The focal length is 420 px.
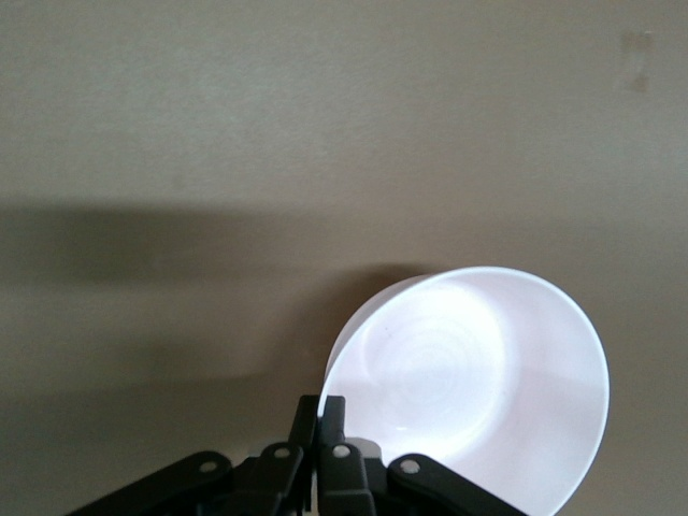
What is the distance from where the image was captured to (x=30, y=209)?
0.147 metres

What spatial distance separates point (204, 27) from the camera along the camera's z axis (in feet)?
0.500

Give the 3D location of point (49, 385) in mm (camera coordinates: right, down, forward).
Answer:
(-116, 48, 161)

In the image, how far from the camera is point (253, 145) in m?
0.166

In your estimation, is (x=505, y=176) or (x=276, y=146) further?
(x=505, y=176)

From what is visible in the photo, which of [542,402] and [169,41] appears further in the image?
[542,402]

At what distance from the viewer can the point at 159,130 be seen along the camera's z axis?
6.09 inches

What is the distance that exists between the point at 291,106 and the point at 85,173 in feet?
0.265

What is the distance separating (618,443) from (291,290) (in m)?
0.252

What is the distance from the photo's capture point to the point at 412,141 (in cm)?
18.7

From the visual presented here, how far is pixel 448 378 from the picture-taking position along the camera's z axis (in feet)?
0.633

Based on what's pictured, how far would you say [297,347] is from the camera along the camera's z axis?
19.1cm

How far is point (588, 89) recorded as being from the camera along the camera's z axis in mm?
212

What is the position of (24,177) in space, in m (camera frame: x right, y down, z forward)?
(-0.113, -0.030, 0.144)

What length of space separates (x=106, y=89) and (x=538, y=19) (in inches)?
7.46

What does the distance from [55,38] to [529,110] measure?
198 millimetres

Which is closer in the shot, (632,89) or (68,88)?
(68,88)
